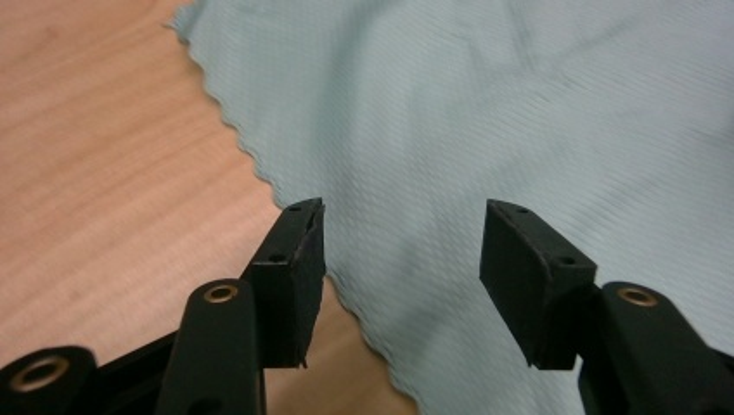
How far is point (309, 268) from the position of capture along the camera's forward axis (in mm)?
82

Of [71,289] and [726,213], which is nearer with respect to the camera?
[71,289]

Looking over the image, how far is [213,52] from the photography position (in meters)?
0.155

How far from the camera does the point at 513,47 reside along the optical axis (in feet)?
0.540

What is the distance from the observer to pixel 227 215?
0.126m

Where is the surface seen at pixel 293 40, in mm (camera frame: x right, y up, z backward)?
(-31, 71, -160)

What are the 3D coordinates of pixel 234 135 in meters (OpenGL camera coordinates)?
(-0.049, 0.026, -0.139)

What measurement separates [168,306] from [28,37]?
13.5 centimetres

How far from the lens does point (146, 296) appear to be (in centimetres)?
11.3

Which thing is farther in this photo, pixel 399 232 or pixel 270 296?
pixel 399 232

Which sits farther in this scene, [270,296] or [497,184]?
[497,184]

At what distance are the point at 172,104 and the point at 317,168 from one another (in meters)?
0.063

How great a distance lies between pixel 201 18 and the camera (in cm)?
16.3

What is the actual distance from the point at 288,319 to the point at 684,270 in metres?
0.134

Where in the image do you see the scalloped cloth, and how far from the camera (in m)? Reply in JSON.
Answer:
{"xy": [483, 111], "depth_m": 0.149}

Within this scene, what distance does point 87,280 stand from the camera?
114 mm

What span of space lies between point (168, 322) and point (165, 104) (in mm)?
83

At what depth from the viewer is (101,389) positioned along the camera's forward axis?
0.056m
